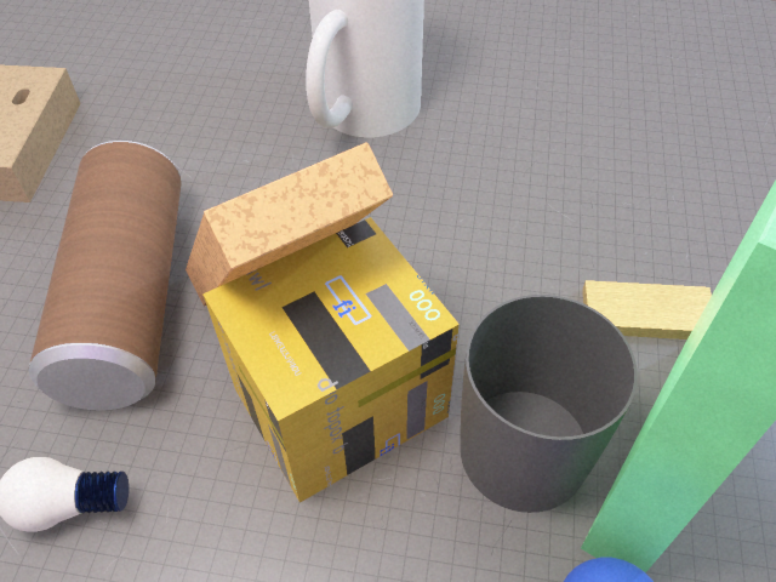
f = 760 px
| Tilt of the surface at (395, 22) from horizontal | 90° |
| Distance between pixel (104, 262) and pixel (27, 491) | 10.3 cm |
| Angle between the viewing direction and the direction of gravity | 37° |
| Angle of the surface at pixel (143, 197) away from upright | 51° |
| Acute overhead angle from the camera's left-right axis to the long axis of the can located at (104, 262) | 86° |
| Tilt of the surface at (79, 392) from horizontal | 90° |
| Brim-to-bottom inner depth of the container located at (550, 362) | 7.1 cm |
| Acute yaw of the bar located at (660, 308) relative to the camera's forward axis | 85° |
